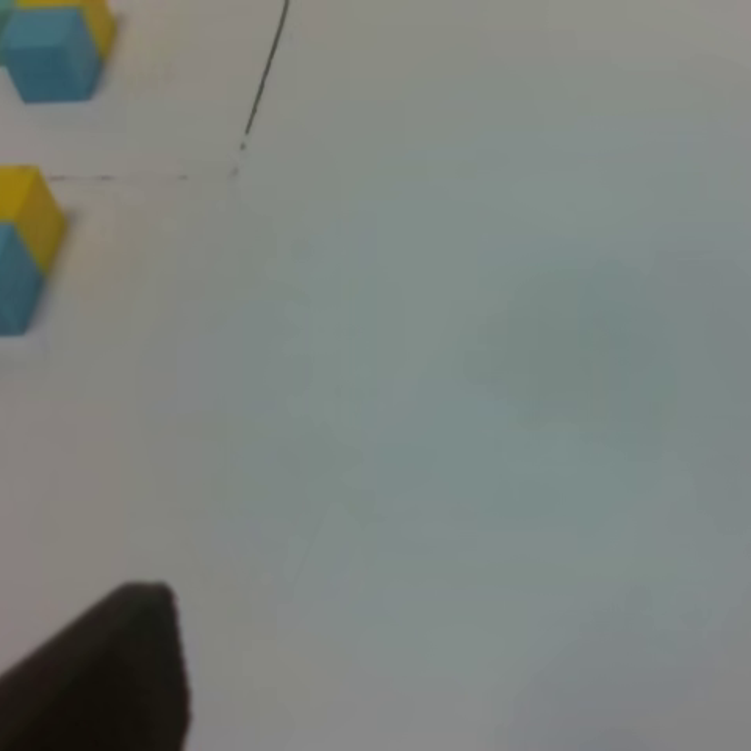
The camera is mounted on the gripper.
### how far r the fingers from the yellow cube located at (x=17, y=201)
35.1 cm

